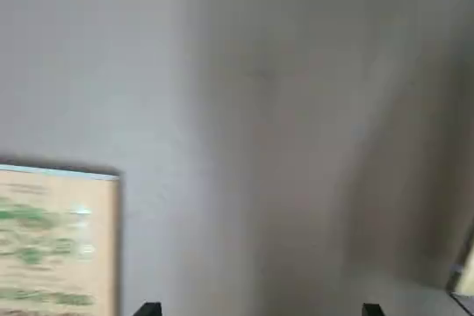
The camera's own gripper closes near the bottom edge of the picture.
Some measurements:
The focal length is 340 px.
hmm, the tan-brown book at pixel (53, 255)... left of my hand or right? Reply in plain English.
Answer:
Horizontally, the tan-brown book at pixel (53, 255) is offset from the gripper to the left.
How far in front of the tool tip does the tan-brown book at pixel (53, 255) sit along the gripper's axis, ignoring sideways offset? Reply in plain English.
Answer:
Projected onto the approach axis, the distance from the fingertips to the tan-brown book at pixel (53, 255) comes to 0.216 m.
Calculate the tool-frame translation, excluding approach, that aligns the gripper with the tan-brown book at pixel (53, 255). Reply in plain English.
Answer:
The sideways and vertical offset from the gripper's axis to the tan-brown book at pixel (53, 255) is 0.253 m left and 0.042 m down.
